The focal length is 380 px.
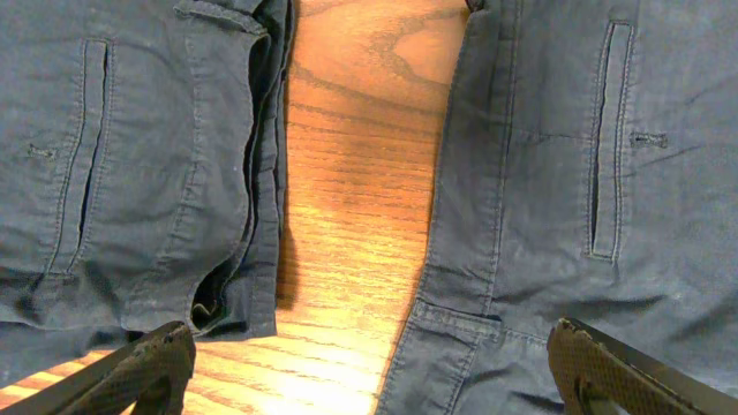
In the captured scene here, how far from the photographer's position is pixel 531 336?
0.217m

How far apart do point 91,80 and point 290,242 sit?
0.149m

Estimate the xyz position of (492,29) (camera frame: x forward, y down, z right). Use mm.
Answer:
(240, -116, 78)

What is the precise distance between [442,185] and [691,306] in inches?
6.22

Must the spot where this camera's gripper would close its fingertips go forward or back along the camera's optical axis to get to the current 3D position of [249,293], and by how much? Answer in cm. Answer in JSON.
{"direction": "forward", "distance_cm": 10.8}

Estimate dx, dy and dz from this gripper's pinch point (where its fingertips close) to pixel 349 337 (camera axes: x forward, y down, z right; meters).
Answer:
(0.129, 0.044, -0.013)

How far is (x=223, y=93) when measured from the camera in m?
0.208

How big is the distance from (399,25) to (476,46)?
2.06 inches

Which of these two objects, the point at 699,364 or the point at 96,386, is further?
the point at 699,364

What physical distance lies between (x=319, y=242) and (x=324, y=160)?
0.170ft

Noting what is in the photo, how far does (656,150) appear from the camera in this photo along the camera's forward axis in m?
0.225

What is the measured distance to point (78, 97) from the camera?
0.216 m

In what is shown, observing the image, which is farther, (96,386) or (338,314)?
(338,314)

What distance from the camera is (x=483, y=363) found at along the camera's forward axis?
8.55 inches

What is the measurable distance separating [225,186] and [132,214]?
0.058 metres

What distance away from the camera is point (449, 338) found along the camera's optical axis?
0.722 feet

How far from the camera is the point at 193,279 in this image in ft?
0.613

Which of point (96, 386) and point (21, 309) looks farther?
point (21, 309)

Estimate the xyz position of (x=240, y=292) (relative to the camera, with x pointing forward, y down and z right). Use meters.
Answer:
(0.204, 0.046, -0.072)

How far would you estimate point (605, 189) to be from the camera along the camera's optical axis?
0.737ft

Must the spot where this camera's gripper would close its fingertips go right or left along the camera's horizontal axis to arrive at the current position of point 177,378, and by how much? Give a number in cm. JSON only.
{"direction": "left", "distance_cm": 4.6}

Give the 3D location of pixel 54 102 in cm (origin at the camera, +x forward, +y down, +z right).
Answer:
(21.6, -6.2, -18.5)

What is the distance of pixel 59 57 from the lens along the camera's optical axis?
0.213 metres

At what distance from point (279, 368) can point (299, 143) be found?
139 mm

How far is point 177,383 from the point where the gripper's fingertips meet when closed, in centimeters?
4.7
